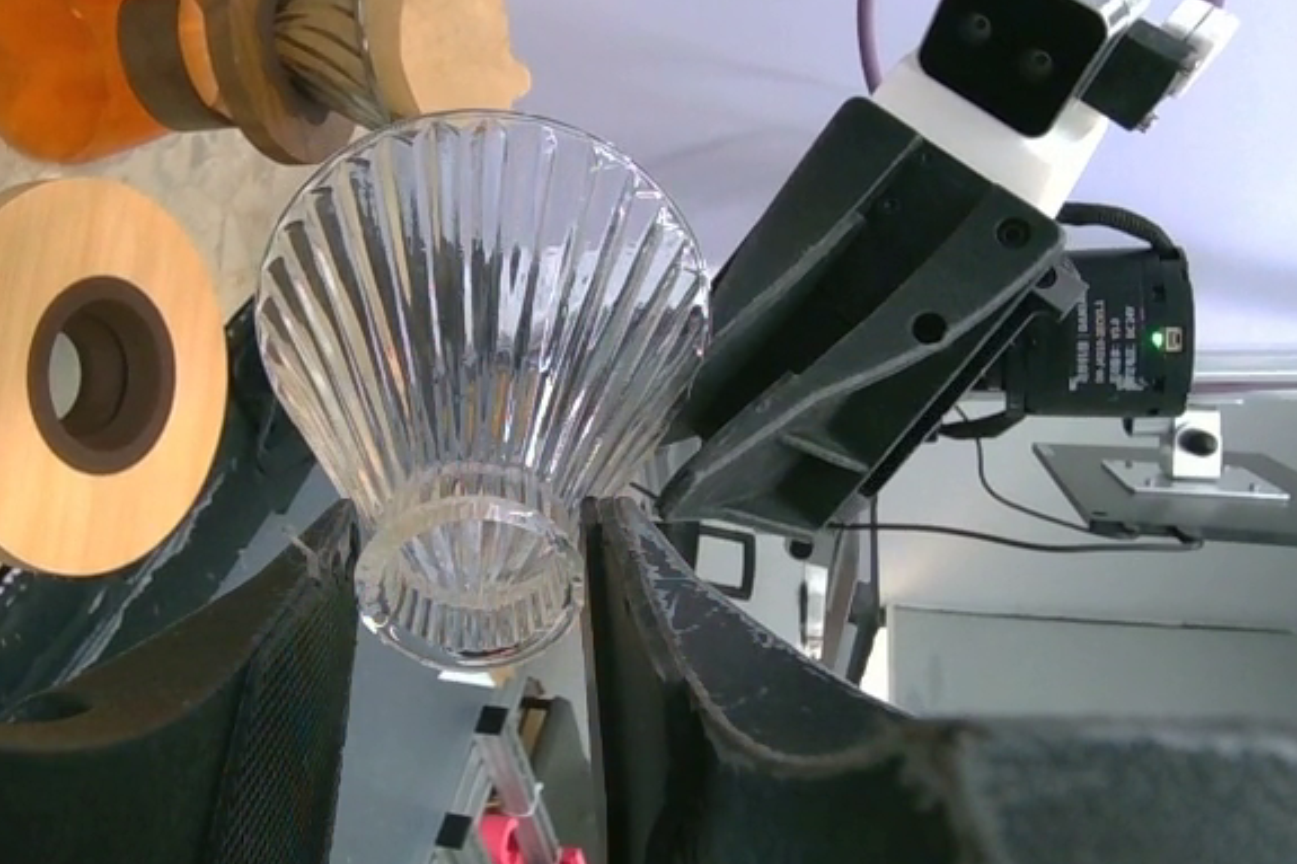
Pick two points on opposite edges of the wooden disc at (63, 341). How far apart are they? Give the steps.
Physical size ≈ 11.3 cm
Edges: (63, 181), (63, 574)
Size in pixels = 574 − 181 = 393 px
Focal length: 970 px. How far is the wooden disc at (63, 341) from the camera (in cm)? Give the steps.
Distance = focal length × physical size ÷ size in pixels = 970 × 11.3 ÷ 393 = 27.9 cm
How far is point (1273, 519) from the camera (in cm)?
75.1
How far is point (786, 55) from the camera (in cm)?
76.2
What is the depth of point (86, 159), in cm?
45.4
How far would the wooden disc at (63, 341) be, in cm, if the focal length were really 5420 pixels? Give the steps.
Distance = focal length × physical size ÷ size in pixels = 5420 × 11.3 ÷ 393 = 155.8 cm
